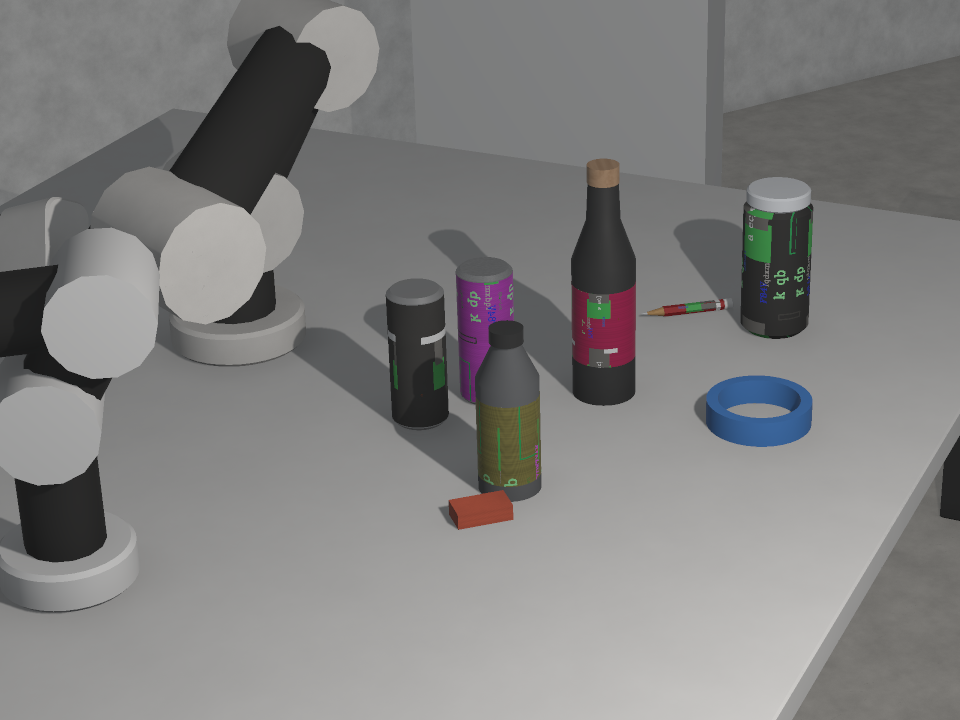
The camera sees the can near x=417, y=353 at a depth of 1.94 m.
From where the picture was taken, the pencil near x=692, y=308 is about 2.19 m away.
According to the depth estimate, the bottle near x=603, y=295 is 1.96 m from the camera.
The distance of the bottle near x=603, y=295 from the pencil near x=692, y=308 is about 0.25 m.
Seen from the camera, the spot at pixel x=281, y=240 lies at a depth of 2.09 m.
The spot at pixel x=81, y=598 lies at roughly 1.71 m from the camera.
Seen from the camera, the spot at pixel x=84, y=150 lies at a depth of 4.55 m.
